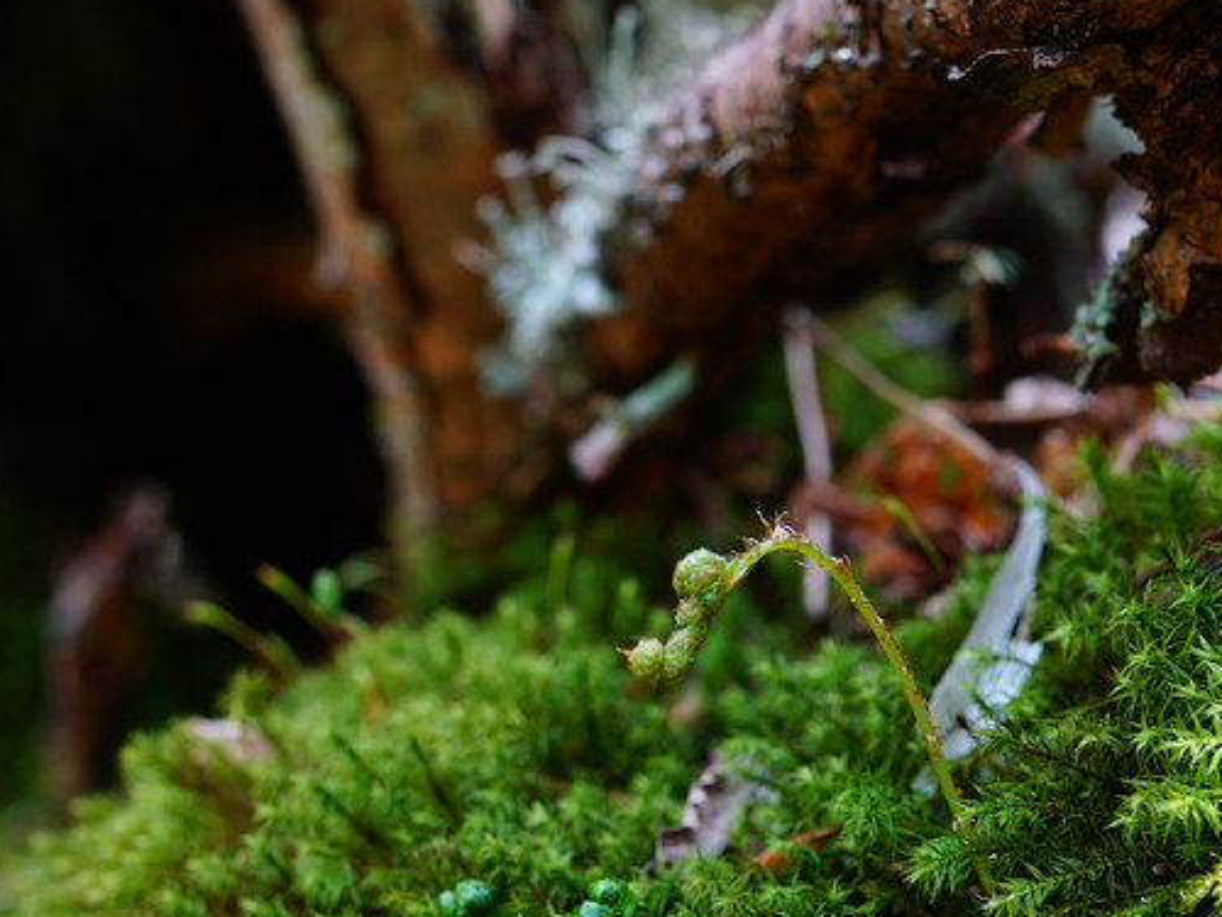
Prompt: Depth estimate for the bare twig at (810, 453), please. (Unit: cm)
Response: That's 26.8 cm.

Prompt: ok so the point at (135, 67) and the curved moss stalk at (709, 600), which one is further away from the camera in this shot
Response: Farther: the point at (135, 67)

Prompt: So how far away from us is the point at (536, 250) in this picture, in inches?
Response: Depth: 10.5 in.

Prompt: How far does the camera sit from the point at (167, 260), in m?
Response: Its depth is about 0.390 m.

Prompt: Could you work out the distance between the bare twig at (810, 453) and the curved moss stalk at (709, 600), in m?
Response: The distance is about 0.102 m.

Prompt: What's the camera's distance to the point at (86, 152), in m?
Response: The camera is 0.379 m from the point at (86, 152).

